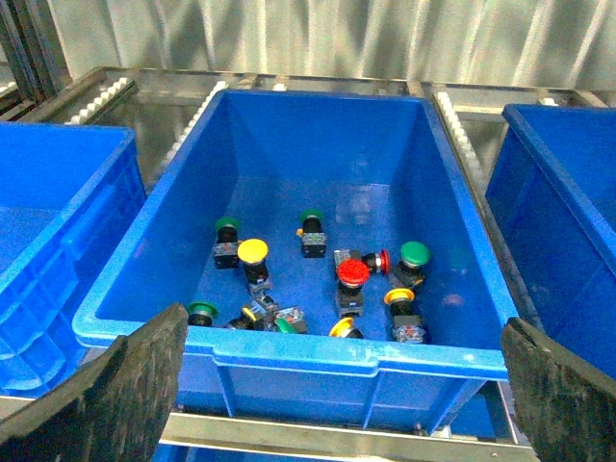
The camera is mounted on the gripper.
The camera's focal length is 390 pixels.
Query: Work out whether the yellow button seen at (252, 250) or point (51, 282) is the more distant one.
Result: the yellow button seen at (252, 250)
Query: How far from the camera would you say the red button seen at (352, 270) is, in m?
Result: around 0.49 m
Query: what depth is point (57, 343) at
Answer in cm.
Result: around 40 cm
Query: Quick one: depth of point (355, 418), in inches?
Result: around 15 in
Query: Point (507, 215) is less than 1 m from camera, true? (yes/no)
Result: yes
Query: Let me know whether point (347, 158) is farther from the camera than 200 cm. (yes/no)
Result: no
